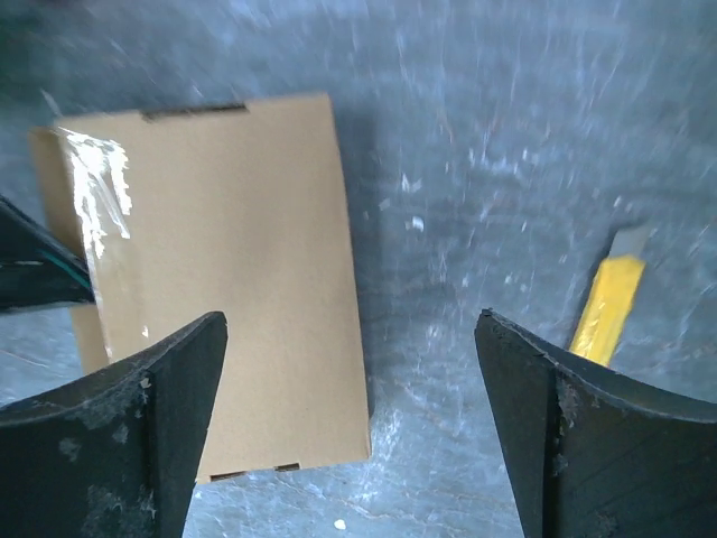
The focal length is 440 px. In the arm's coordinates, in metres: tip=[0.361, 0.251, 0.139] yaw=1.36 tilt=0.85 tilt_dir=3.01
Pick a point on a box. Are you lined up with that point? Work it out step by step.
Box: pixel (213, 269)
Spot straight below the gripper: (370, 291)
Error right in the picture ≈ -0.077 m
Error up in the picture ≈ 0.016 m
Picture right, in the arm's axes = (cos(yaw), sin(yaw)) = (cos(1.36), sin(1.36)) = (0.209, 0.978)
Picture up, in the arm's axes = (-sin(yaw), cos(yaw)) = (-0.978, 0.209)
Move = error right * picture right + error up * picture up = -0.077 * (0.209, 0.978) + 0.016 * (-0.978, 0.209) = (-0.032, -0.072) m
Target = tip + move = (0.361, 0.251) + (-0.032, -0.072) = (0.329, 0.179) m
Distance to move = sqrt((-0.032)^2 + (-0.072)^2) = 0.079 m
Lined up (within 0.02 m)? 0.079 >= 0.02, so no
